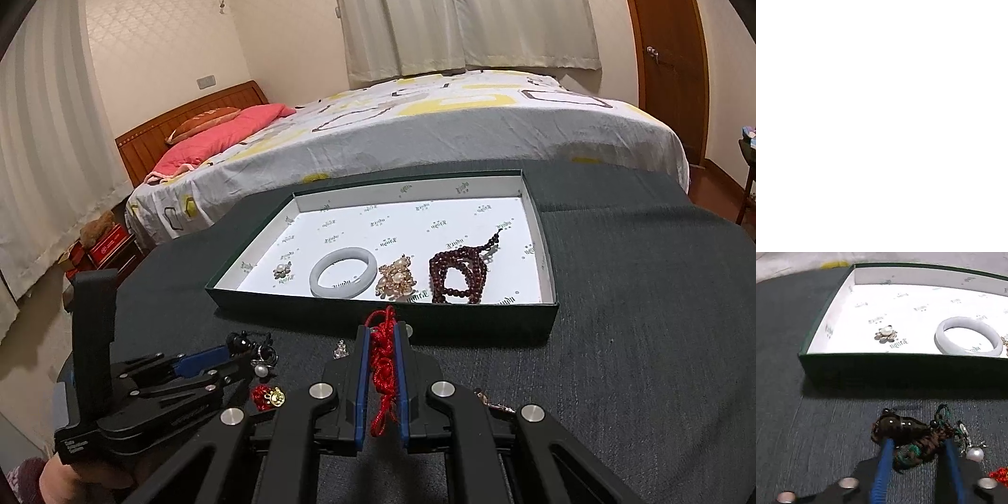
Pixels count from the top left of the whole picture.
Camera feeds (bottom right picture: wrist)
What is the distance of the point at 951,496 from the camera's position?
10.3 cm

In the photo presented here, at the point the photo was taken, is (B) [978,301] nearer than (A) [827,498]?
No

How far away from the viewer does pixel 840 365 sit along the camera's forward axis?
0.14 meters

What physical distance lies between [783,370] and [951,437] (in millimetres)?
155

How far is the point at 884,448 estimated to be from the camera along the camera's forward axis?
106 mm

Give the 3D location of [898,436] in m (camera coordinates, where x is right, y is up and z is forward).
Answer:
(0.009, -0.035, 0.123)

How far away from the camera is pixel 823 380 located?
157mm

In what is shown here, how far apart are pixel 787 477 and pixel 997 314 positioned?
289mm

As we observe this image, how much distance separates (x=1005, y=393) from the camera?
15.2 centimetres

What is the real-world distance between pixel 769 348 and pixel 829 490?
7.34 inches

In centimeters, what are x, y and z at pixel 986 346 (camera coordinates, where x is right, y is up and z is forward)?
(10.5, 3.4, 19.3)

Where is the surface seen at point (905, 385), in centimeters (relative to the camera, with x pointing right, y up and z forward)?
(1.8, -0.6, 15.6)

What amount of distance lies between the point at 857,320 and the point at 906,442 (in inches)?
5.98

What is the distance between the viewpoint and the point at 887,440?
11.6cm

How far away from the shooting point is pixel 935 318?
0.23 meters

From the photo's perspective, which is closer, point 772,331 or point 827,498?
point 827,498

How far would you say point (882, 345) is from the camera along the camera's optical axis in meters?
0.19

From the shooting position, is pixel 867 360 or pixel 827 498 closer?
pixel 827 498

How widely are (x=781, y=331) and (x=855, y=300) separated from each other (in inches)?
4.02

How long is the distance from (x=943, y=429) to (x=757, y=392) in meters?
0.16

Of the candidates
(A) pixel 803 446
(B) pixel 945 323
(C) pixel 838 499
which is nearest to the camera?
(C) pixel 838 499

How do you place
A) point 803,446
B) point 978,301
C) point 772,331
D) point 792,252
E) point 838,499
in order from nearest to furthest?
point 838,499, point 803,446, point 772,331, point 978,301, point 792,252

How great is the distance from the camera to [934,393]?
15.5 cm
